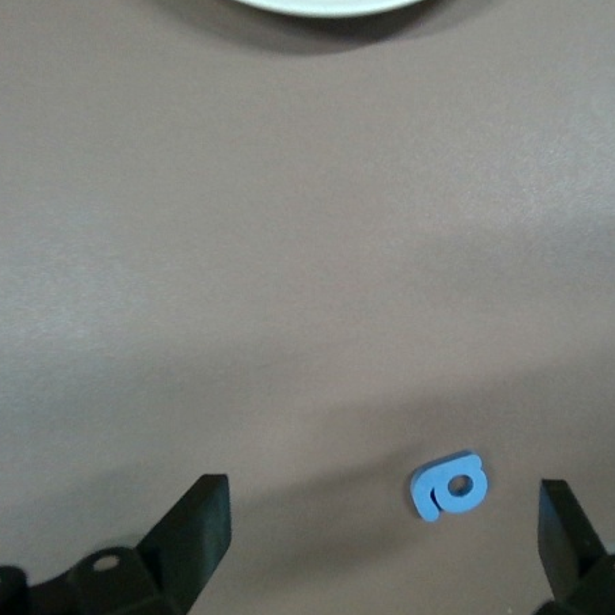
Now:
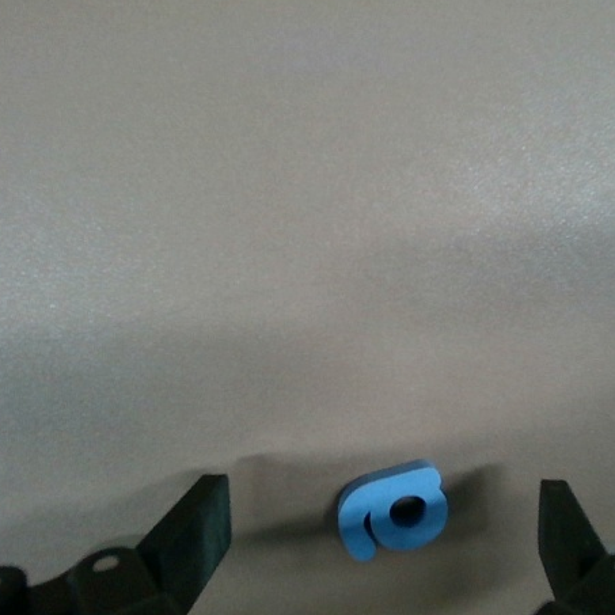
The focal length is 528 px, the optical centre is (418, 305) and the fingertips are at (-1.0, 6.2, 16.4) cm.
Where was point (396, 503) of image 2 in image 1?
[452, 480]
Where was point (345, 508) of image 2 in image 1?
[416, 486]
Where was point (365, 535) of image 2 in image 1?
[432, 504]
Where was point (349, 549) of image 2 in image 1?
[421, 514]
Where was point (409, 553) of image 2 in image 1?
[461, 515]
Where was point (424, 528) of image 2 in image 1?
[472, 496]
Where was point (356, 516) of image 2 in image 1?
[424, 491]
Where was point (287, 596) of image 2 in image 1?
[379, 549]
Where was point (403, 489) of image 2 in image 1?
[456, 470]
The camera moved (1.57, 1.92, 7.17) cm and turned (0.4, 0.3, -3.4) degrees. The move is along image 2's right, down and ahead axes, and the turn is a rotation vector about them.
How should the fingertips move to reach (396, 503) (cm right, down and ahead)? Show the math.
Match in image 1: (452, 480)
Lens distortion: small
Without the rotation = (452, 480) rotated by (-0.4, -0.3, 3.4) degrees = (439, 486)
Parallax in x = 439 − 396 = 43 px
Pixels from centre = 439 − 418 = 21 px
Depth = (focal length × move right − pixels from centre × move ahead) / parallax = (528 × 1.57 − 21 × 7.17) / 43 = (828.96 − 150.57) / 43 = 678.39 / 43 = 15.8 cm
Right of the camera = (x − centre x) × depth / focal length = (396 − 418) × 15.8 / 528 = -0.7 cm
Down from the camera = (y − centre y) × depth / focal length = (503 − 305) × 15.8 / 528 = 5.9 cm
From the fingertips = (right, down, depth) − fingertips = (-0.7, 5.9, 15.8) − (-1.0, 6.2, 16.4) = (0.3, -0.3, -0.6) cm
Between the fingers? yes
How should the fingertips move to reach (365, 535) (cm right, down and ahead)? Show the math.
Match in image 1: (432, 504)
Lens distortion: small
Without the rotation = (432, 504) rotated by (-0.4, -0.3, 3.4) degrees = (417, 509)
Parallax in x = 417 − 365 = 52 px
Pixels from centre = 417 − 418 = -1 px
Depth = (focal length × move right − pixels from centre × move ahead) / parallax = (528 × 1.57 − (-1) × 7.17) / 52 = (828.96 − (-7.17)) / 52 = 836.13 / 52 = 16.1 cm
Right of the camera = (x − centre x) × depth / focal length = (365 − 418) × 16.1 / 528 = -1.6 cm
Down from the camera = (y − centre y) × depth / focal length = (535 − 305) × 16.1 / 528 = 7.0 cm
From the fingertips = (right, down, depth) − fingertips = (-1.6, 7.0, 16.1) − (-1.0, 6.2, 16.4) = (-0.6, 0.8, -0.3) cm
Between the fingers? yes
